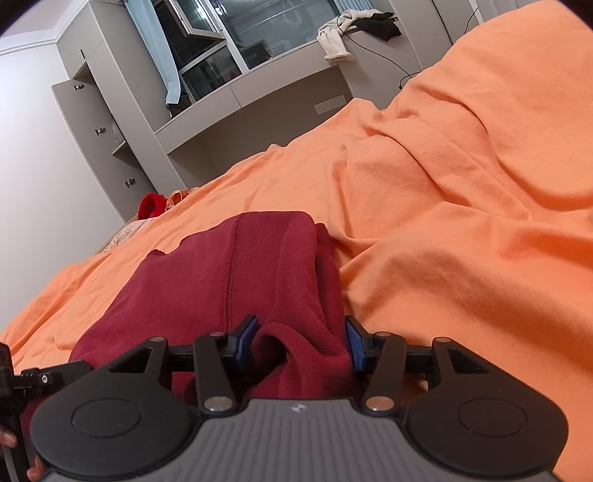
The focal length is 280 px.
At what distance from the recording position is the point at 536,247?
115 mm

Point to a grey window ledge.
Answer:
[259, 92]

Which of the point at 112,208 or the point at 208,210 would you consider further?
the point at 112,208

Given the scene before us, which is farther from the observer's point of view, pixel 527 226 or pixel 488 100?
pixel 488 100

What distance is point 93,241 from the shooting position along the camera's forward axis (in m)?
1.663

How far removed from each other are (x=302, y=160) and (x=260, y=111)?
1.949 m

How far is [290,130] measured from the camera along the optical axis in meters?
2.173

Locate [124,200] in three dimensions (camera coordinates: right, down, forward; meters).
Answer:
(-1.506, -0.506, 1.979)

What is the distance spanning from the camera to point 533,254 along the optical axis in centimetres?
11.9

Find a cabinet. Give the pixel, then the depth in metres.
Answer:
[103,129], 1.794 metres

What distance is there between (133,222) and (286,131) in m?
1.531

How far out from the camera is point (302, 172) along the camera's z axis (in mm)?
422

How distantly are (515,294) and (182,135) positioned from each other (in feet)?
7.073

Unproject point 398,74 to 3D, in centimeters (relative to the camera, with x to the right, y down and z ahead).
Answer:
(62.4, -115.8, 136.4)

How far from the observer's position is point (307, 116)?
2090 millimetres

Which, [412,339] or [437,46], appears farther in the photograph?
[437,46]

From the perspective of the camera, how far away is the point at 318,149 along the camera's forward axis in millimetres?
489

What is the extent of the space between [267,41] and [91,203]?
2073 mm

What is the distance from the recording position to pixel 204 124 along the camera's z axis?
67.44 inches
